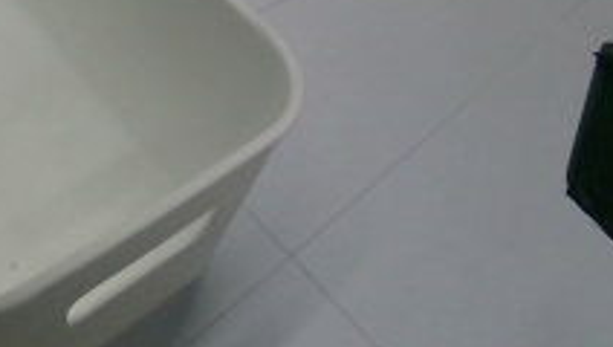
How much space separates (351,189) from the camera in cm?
24.7

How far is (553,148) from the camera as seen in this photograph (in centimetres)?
28.9

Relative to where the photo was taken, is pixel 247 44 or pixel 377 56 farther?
pixel 377 56

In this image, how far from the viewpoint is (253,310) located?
0.210m

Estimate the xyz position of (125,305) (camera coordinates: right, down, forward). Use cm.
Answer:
(-4.8, 3.5, 16.3)

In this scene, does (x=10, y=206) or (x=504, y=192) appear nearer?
(x=10, y=206)

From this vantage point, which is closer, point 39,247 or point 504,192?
point 39,247

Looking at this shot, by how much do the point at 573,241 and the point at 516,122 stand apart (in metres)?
0.057

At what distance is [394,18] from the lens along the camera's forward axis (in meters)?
0.306

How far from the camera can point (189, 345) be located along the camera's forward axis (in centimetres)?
19.8

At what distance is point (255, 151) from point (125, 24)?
0.086 metres

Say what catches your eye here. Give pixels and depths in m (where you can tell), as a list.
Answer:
- slot-shaped handle cutout [140, 264]
- bin [50, 102]: 0.225 m

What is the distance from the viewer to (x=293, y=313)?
0.703ft

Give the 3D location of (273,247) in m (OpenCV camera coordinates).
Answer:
(-0.012, 0.026, 0.225)

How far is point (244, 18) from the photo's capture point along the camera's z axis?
0.147 metres

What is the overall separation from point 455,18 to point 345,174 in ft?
0.390

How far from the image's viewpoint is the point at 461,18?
0.319m
